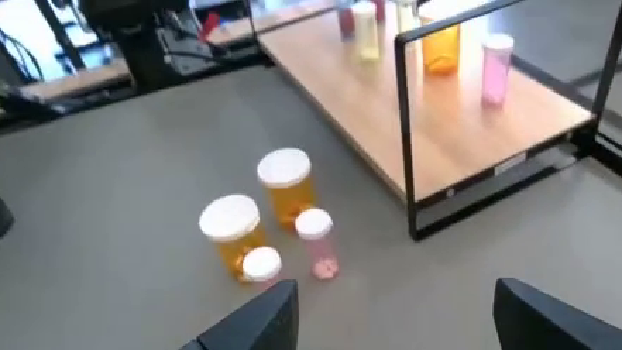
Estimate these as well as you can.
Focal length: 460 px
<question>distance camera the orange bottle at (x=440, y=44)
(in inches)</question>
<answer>Approx. 18.8 inches.</answer>
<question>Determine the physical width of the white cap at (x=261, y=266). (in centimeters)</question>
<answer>Approx. 2.6 centimeters.</answer>
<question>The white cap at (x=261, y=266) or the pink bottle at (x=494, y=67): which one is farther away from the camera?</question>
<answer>The pink bottle.</answer>
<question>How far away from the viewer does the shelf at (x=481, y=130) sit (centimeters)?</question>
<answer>Approx. 41.8 centimeters.</answer>
